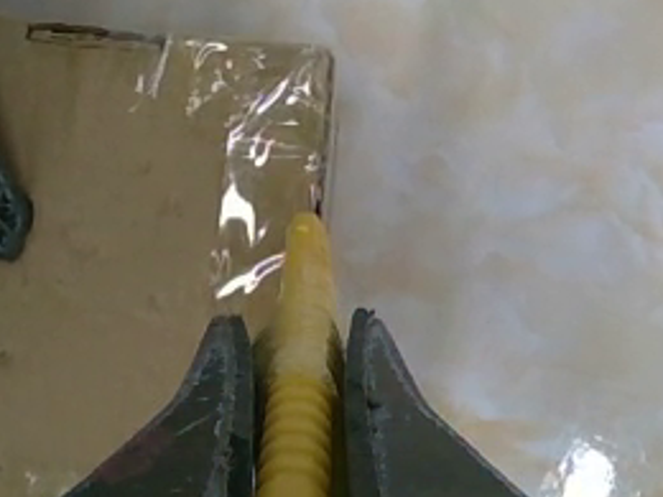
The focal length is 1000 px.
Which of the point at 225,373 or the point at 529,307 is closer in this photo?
the point at 225,373

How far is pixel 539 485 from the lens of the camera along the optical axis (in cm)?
26.6

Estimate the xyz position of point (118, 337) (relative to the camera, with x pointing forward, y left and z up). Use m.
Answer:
(0.207, 0.044, -0.018)

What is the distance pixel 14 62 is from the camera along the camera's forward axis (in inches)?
8.29

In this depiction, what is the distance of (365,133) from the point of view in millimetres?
271

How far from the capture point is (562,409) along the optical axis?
0.27m

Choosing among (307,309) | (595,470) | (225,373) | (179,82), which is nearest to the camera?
(225,373)

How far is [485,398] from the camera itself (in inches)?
10.51

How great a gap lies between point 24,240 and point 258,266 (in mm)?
49

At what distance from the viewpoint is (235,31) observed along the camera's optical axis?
0.27 metres

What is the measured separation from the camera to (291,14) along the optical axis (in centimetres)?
27.2

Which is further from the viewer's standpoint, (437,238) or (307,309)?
(437,238)

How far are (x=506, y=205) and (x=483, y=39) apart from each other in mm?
46

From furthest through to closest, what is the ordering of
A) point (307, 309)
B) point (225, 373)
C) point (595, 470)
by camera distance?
point (595, 470) > point (307, 309) > point (225, 373)

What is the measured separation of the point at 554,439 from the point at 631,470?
0.02 m

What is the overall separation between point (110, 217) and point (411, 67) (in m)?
0.10

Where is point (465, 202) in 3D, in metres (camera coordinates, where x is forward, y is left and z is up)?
(0.270, -0.036, 0.013)

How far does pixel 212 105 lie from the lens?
8.27 inches

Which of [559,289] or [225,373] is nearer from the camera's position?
[225,373]

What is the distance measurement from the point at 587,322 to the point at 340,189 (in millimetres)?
75

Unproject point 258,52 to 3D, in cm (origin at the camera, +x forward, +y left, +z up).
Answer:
(21.0, 1.5, 4.2)

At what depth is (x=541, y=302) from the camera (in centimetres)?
26.9

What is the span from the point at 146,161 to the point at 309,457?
114 mm
